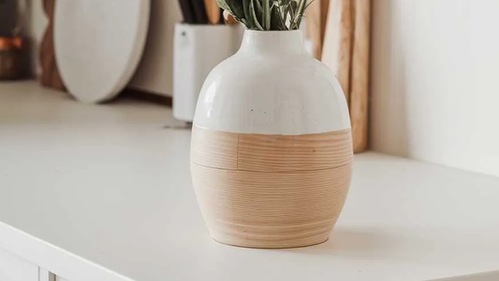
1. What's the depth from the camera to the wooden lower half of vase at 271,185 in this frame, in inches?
65.4 inches.
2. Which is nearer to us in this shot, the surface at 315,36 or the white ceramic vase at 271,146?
The white ceramic vase at 271,146, it seems.
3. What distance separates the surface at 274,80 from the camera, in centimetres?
I'd estimate 168.4 centimetres.
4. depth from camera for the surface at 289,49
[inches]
Around 67.4 inches.
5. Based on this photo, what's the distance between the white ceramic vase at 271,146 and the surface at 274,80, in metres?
~0.064 metres
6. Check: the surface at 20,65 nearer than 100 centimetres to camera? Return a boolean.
false
